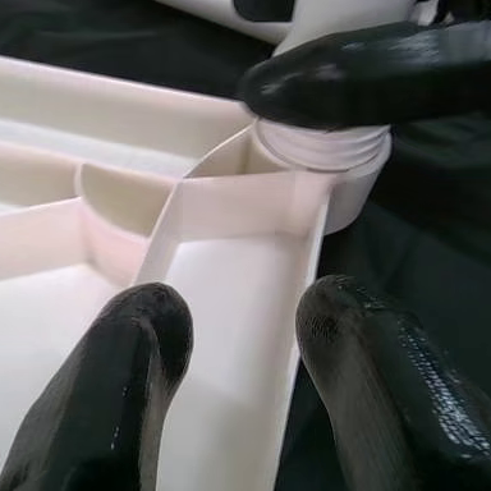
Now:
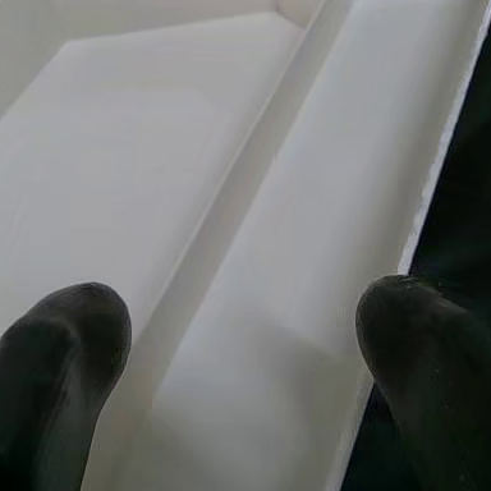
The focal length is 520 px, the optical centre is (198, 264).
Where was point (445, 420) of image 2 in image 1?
on the gripper
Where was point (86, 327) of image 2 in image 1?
on the gripper
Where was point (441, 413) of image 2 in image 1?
on the gripper
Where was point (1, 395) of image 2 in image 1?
on the gripper
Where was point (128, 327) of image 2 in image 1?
on the gripper
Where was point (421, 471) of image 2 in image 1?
on the gripper
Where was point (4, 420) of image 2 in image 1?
on the gripper
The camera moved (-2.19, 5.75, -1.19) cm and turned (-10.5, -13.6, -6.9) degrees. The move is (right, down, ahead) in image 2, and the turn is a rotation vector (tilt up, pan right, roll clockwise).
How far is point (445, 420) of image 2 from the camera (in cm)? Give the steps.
Match in image 1: it moves with the camera, so can't triangulate
Estimated depth ≈ 7.3 cm
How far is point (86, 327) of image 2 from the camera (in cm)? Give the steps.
Match in image 1: it moves with the camera, so can't triangulate
Estimated depth ≈ 8.2 cm
